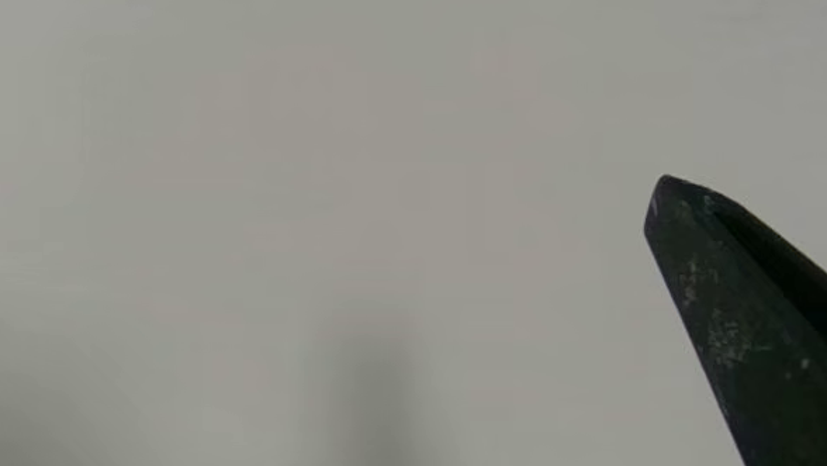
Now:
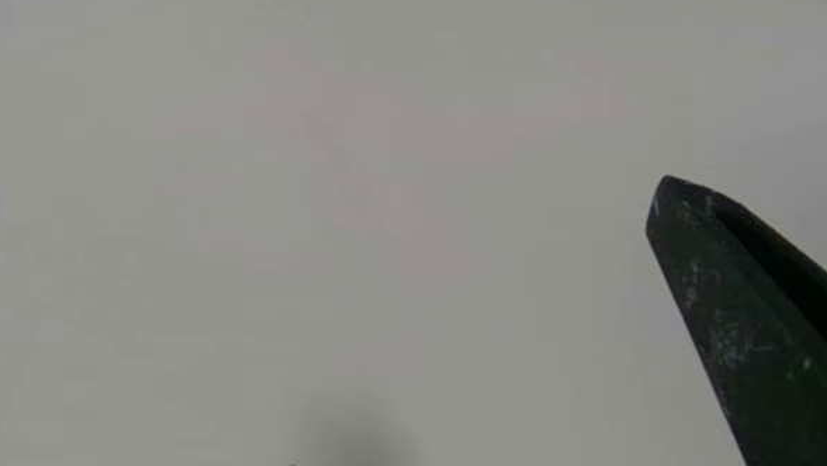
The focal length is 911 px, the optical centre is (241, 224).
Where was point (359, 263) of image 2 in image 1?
[644, 327]
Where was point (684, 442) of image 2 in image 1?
out of view
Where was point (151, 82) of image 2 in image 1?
[437, 59]
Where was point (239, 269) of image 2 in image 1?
[510, 305]
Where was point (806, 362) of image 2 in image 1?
on the gripper
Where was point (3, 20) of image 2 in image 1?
out of view
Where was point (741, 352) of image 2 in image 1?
on the gripper
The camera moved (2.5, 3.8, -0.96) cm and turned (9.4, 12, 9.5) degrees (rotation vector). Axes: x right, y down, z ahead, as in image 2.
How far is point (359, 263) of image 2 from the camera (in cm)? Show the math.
In image 1: (644, 327)
Lens distortion: small
Corrected for the turn = (644, 327) rotated by (-9.4, -12, -9.5) degrees = (463, 419)
Parallax in y = 419 − 263 = 156 px
Pixels from centre = 419 − 224 = 195 px
Depth = (focal length × move down − pixels from centre × move ahead) ÷ parallax = (911 × 3.8 − 195 × (-0.96)) ÷ 156 = (3461.8 − (-187.2)) ÷ 156 = 3649 ÷ 156 = 23.4 cm
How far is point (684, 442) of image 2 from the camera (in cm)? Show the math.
In image 1: out of view, so can't triangulate
Depth by eye ≈ 19.1 cm
